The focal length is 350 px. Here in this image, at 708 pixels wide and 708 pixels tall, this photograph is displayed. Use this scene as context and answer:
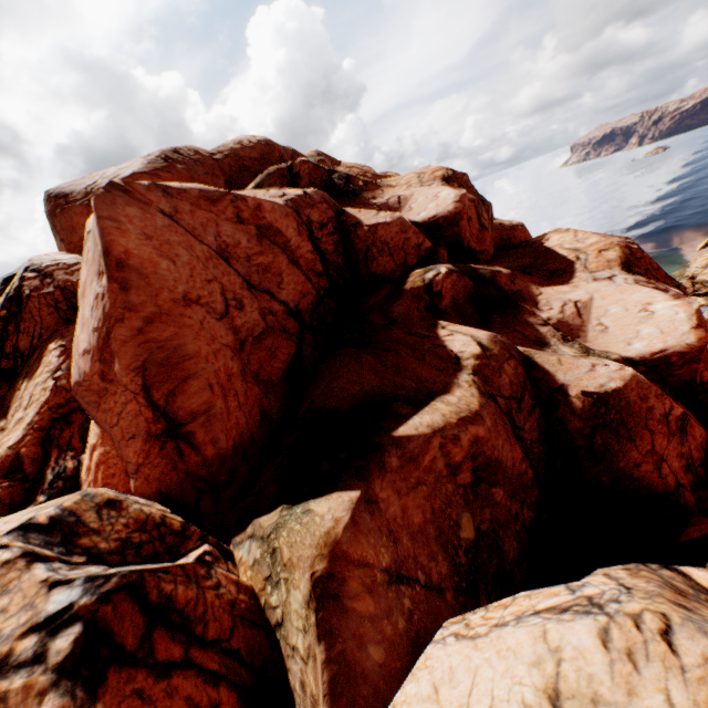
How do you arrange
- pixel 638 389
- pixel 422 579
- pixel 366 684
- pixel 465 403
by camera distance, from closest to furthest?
pixel 366 684
pixel 422 579
pixel 465 403
pixel 638 389

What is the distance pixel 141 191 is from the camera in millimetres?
14742

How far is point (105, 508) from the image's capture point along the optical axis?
322 inches

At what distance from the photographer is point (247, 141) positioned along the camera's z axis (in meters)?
31.4

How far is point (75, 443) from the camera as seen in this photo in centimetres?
1797

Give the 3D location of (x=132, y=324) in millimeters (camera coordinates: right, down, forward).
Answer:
(-7352, -972, 11734)

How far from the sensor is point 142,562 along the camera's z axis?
25.2ft

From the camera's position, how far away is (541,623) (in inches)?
200

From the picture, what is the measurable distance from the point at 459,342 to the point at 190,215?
45.5 ft

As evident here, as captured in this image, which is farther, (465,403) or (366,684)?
(465,403)

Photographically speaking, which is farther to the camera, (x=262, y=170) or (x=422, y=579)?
(x=262, y=170)

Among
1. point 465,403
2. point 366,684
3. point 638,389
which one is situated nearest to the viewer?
point 366,684

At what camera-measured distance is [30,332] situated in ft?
70.9

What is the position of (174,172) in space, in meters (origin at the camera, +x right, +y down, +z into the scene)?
(-12.94, -13.10, 25.48)

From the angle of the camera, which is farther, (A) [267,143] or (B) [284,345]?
(A) [267,143]

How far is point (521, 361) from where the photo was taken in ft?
55.0

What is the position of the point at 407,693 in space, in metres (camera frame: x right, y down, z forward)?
(0.86, 5.45, 5.69)

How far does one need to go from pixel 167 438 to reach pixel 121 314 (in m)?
4.35

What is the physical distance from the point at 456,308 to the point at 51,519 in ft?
62.6

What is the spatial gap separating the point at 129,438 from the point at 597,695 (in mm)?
13469

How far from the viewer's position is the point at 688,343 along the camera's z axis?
1686cm

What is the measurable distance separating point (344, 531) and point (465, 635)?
2.90 m

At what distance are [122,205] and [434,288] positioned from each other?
14.9 m
